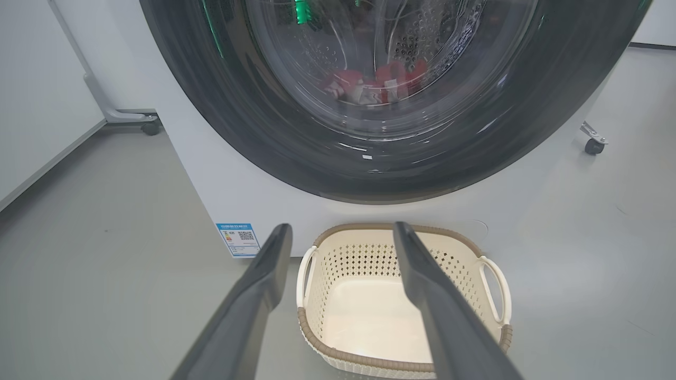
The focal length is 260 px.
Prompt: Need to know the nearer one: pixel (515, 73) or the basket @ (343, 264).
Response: Pixel (515, 73).

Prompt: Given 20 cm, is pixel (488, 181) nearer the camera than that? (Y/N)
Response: N.

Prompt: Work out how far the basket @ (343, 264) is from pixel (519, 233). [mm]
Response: Around 442 mm.

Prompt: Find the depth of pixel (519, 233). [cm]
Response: Around 60.3 cm.

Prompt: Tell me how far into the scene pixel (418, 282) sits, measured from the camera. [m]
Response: Around 0.076 m.

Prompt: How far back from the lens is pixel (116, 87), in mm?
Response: Around 855 mm.

